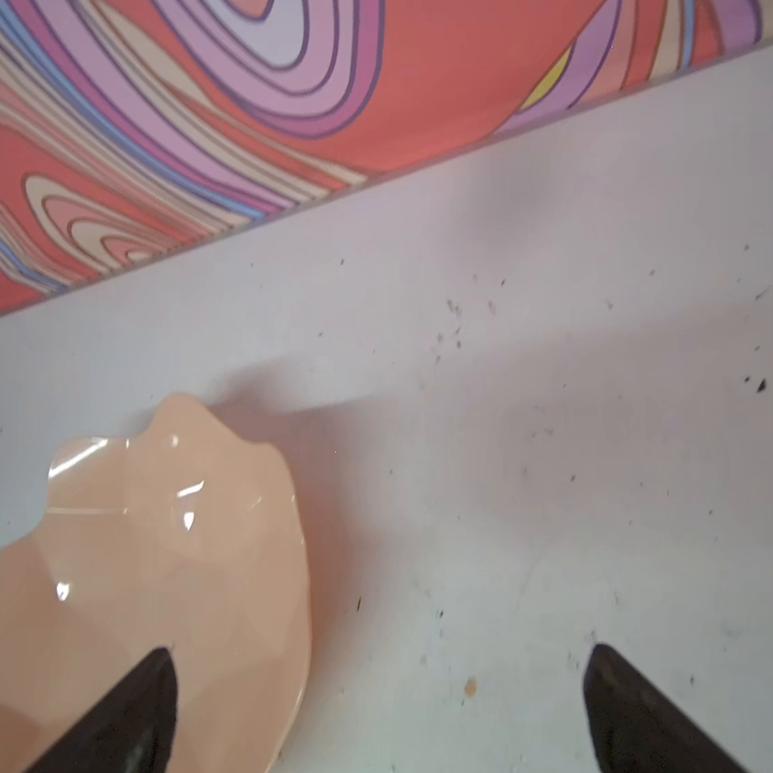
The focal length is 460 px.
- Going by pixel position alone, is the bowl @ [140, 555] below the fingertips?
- No.
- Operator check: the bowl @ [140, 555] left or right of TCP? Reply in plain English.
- In this image, the bowl @ [140, 555] sits on the gripper's left.
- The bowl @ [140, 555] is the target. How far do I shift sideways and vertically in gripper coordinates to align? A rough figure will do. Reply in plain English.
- In the gripper's frame, pointing the fingers straight at the bowl @ [140, 555] calls for a shift of 16 cm left and 14 cm down.
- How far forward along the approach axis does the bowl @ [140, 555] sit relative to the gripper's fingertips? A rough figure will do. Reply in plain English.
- The fingertips would draw level with the bowl @ [140, 555] after a forward move of 18 cm.
